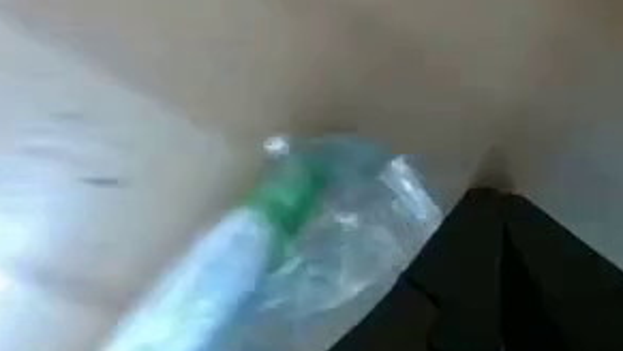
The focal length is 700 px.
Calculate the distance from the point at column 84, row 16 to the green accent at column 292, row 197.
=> 39mm
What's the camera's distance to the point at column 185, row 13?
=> 93mm
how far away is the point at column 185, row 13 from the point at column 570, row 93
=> 53mm
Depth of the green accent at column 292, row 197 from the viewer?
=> 110mm
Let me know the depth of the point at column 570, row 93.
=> 93mm
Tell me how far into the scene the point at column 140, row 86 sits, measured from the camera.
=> 101mm
